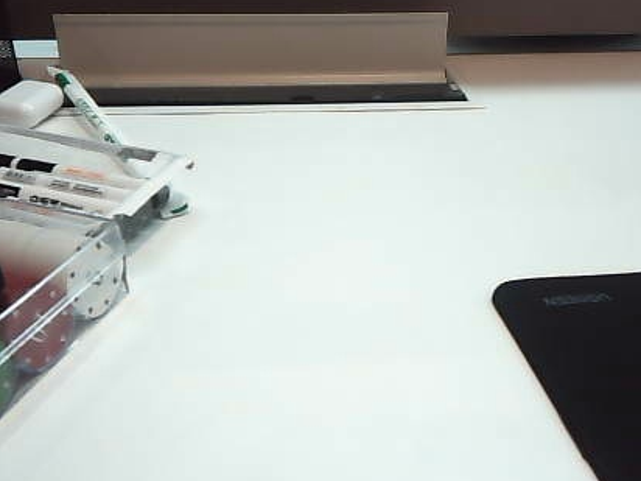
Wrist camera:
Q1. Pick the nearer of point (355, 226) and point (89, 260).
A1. point (89, 260)

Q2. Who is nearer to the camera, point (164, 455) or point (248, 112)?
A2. point (164, 455)

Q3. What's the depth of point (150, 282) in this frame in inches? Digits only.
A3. 15.3

